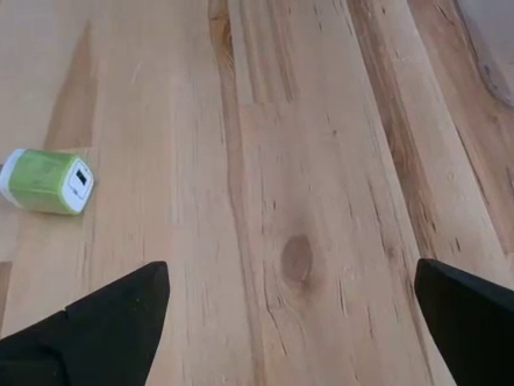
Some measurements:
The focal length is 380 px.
<question>whats the distance to the green charger from the gripper fingers
A rough figure will do. Tell me briefly.</question>
<answer>Approximately 6 inches.</answer>
